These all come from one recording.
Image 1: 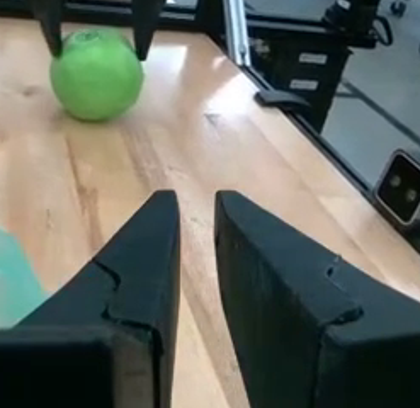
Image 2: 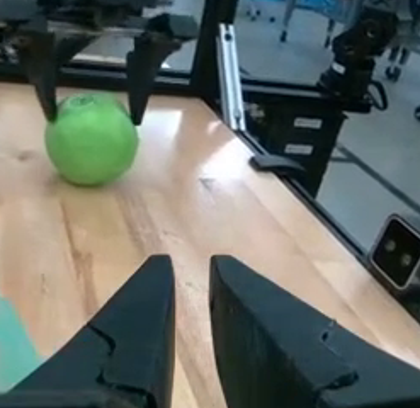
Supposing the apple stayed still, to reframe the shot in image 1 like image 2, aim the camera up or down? up
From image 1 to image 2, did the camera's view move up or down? up
